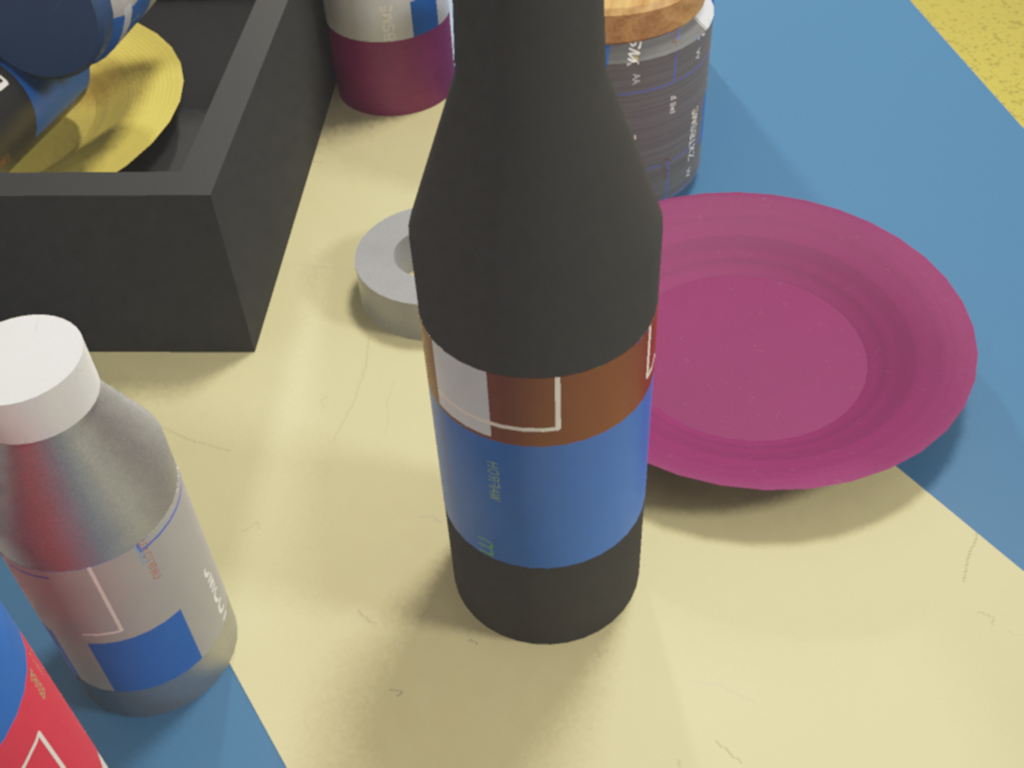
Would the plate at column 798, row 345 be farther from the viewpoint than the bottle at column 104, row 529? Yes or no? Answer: Yes
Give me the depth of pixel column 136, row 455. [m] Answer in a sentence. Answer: It's about 0.277 m away.
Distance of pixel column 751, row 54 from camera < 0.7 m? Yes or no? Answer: Yes
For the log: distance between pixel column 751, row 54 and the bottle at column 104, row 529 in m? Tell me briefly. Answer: Around 0.433 m.
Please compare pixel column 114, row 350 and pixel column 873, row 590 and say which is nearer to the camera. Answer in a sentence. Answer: It's pixel column 873, row 590.
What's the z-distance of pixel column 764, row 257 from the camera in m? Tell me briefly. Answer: Maybe 0.454 m.
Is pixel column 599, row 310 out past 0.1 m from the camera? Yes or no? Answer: Yes
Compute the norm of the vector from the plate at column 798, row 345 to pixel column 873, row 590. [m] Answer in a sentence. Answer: That's roughly 0.107 m.
